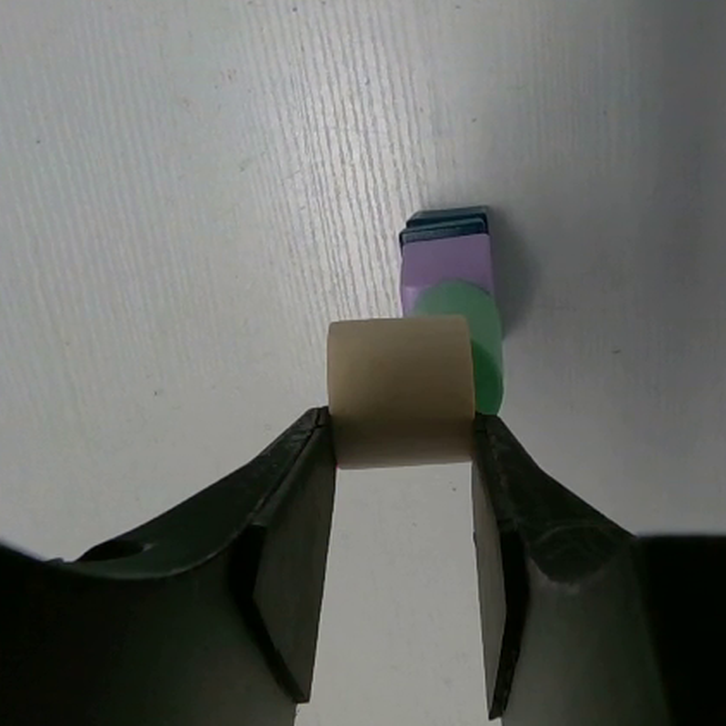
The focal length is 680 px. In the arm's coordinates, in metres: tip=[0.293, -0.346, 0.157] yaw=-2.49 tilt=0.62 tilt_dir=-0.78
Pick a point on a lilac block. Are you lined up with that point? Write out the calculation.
Lilac block: pixel (455, 258)
Spot straight below the gripper: (404, 428)
Offset right in the image ≈ 0.006 m
Offset up in the image ≈ 0.026 m
Image right, in the arm's axes = (cos(yaw), sin(yaw)) = (cos(-2.49), sin(-2.49)) = (-0.795, -0.606)
Image up, in the arm's axes = (-sin(yaw), cos(yaw)) = (0.606, -0.795)
Move = offset right · image right + offset up · image up = 0.006 · (-0.795, -0.606) + 0.026 · (0.606, -0.795) = (0.011, -0.024) m
New position = tip + move = (0.293, -0.346) + (0.011, -0.024) = (0.304, -0.370) m
Length of the move = √(0.011² + (-0.024)²) = 0.026 m
Lined up (within 0.02 m)? 0.026 ≥ 0.02, so no
